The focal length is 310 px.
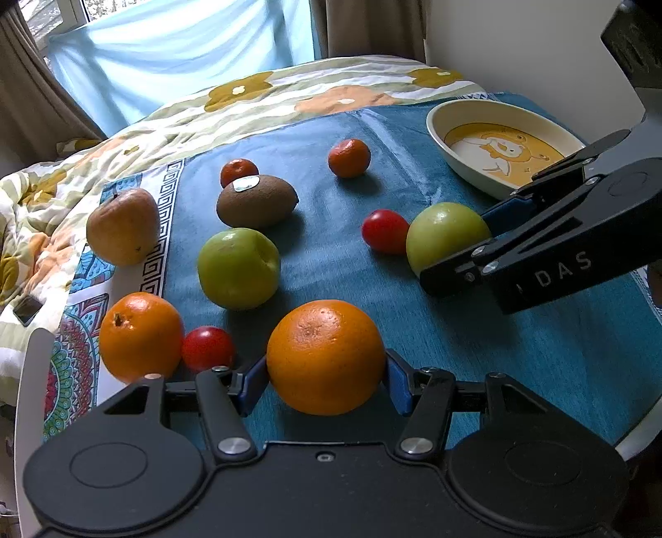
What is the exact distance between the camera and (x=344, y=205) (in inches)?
9.93

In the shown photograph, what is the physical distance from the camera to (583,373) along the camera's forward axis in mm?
140

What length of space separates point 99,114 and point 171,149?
2.954 ft

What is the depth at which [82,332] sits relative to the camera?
0.211 meters

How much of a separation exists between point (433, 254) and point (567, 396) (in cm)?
12.4

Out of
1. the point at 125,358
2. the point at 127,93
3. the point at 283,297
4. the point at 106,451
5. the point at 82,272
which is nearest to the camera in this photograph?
the point at 106,451

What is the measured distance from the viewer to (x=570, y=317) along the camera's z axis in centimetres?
16.3

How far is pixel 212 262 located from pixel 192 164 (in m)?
0.236

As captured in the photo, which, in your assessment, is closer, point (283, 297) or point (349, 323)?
point (349, 323)

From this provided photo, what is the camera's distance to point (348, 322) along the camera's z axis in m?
0.132

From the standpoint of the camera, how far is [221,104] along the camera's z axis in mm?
917

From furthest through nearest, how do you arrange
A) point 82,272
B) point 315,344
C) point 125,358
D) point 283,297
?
point 82,272 > point 283,297 > point 125,358 > point 315,344

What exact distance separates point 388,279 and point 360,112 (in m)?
0.267

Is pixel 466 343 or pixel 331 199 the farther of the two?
pixel 331 199

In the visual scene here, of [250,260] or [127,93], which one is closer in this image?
[250,260]

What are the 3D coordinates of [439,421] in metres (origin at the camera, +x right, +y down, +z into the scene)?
(0.029, 0.034, 0.071)

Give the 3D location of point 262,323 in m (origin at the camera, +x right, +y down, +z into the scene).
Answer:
(-0.041, 0.023, 0.197)

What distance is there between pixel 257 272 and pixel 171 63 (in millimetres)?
1562

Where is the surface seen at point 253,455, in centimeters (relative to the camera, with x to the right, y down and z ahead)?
(-1.6, 3.7, 6.0)

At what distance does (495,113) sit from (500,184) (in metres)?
0.182

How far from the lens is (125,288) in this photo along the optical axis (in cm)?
23.3

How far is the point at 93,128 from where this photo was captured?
1099 mm

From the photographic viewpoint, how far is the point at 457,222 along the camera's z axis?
0.535 ft
